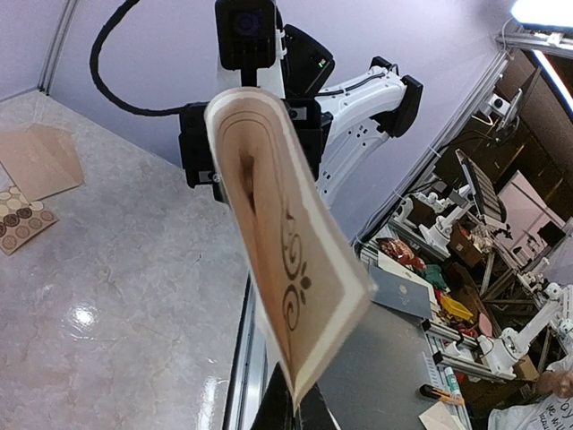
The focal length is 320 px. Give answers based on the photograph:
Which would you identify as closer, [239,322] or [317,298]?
[317,298]

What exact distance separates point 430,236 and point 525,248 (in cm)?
279.8

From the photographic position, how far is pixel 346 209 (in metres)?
0.864

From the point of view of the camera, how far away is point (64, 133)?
1.851 feet

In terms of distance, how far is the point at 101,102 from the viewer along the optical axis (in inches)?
27.92

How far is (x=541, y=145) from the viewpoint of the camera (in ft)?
12.929

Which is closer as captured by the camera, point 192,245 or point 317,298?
point 317,298

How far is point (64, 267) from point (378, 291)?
0.686m

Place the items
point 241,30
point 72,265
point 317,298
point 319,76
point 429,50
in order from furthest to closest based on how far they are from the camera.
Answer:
point 429,50
point 72,265
point 319,76
point 241,30
point 317,298

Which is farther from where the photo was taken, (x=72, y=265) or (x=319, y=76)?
(x=72, y=265)

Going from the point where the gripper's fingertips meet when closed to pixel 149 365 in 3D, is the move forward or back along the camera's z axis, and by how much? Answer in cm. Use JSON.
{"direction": "forward", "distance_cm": 24.4}

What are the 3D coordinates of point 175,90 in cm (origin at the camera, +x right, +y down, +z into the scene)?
(-27.2, -30.7, 70.1)

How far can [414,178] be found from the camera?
2.571 ft

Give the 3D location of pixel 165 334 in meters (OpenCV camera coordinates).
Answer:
(-0.165, 0.161, 0.387)

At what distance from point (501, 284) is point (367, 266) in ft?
10.157

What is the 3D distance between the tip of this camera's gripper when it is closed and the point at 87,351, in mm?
334

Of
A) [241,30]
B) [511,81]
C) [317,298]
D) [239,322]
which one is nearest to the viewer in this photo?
[317,298]

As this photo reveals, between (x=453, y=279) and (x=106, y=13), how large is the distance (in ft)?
12.758

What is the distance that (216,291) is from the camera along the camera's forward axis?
503mm

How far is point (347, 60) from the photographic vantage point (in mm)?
661

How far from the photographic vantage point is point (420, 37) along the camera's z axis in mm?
619

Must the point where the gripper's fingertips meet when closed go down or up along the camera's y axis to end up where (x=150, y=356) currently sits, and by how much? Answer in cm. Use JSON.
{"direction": "down", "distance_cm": 12.8}

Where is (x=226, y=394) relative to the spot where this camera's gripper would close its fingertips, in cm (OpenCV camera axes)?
(-8.1, 18.4, 27.2)

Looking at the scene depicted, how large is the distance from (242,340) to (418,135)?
2.086ft

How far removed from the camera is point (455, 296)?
10.204 ft

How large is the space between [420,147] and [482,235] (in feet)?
9.879

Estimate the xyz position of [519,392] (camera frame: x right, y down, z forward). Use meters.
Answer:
(2.114, 1.611, 2.015)
